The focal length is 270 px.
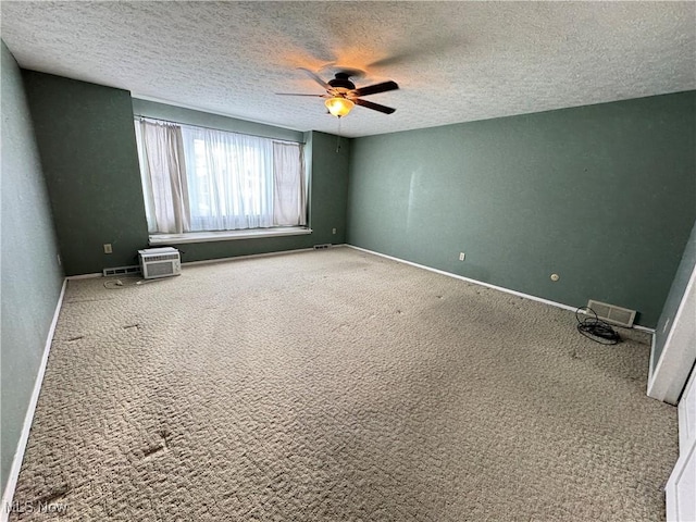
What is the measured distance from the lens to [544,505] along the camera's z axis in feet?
3.84

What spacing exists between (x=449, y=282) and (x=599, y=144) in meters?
2.23

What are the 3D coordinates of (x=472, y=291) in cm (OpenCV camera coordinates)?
(168, 42, 365)

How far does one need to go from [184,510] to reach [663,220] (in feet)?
13.7

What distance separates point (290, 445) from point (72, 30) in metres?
3.09

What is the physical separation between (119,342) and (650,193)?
4.91 meters

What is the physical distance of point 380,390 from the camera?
178 cm

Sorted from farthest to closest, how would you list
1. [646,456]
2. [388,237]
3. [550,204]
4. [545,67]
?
[388,237] > [550,204] > [545,67] > [646,456]

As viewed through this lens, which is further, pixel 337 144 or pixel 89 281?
pixel 337 144

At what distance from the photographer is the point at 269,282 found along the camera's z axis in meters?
3.60

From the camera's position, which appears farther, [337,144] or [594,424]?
[337,144]

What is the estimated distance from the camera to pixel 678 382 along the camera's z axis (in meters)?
1.74

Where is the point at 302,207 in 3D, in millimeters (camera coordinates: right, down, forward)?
(-904, -1078, 5434)

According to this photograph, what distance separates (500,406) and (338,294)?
6.62 feet

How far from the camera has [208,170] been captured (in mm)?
4258

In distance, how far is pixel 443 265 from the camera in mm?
4355

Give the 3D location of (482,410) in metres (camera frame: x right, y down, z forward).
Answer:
(0.83, 0.92, 1.67)

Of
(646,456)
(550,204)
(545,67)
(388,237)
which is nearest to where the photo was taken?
(646,456)

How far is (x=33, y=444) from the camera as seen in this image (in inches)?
51.1

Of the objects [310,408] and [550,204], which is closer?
[310,408]

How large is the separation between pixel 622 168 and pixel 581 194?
15.0 inches

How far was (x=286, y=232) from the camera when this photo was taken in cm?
505

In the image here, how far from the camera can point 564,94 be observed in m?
2.58
